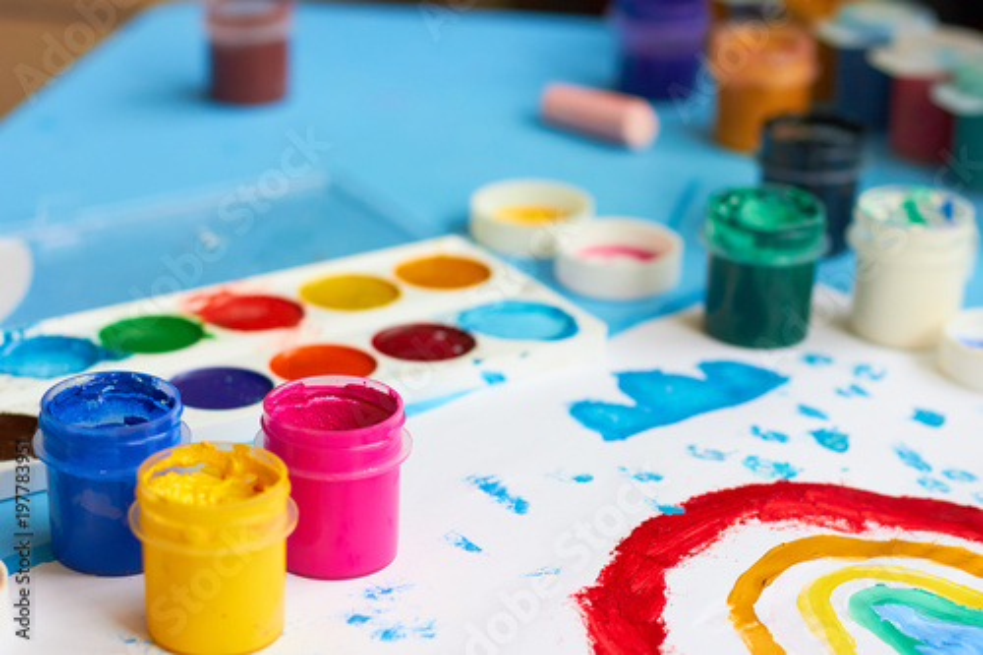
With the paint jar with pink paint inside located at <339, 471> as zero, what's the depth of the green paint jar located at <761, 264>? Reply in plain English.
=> The distance from the camera to the green paint jar located at <761, 264> exceeds that to the paint jar with pink paint inside located at <339, 471> by 0.112 metres.
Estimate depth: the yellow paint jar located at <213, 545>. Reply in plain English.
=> The yellow paint jar located at <213, 545> lies at roughly 0.437 metres from the camera.
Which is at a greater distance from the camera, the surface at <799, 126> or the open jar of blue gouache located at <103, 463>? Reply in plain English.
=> Between the surface at <799, 126> and the open jar of blue gouache located at <103, 463>, the more distant from the lens is the surface at <799, 126>.
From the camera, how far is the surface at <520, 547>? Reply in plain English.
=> In camera coordinates, the surface at <520, 547> has a depth of 0.486 metres.
